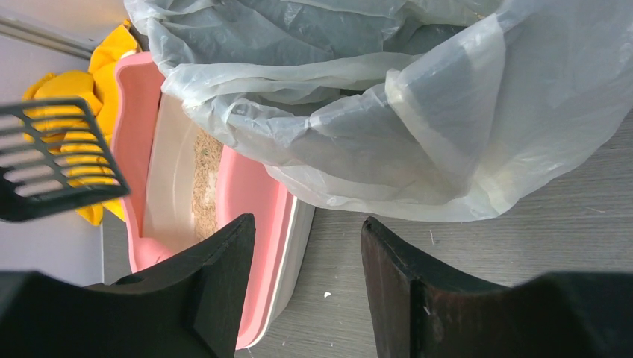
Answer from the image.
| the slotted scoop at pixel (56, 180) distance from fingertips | 275 mm |
